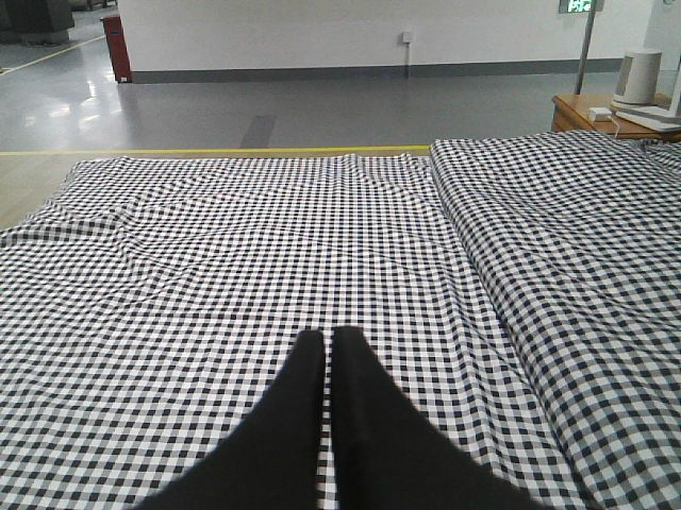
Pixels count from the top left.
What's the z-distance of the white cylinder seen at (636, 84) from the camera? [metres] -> 1.732 metres
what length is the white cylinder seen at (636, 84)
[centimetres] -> 17.6 centimetres
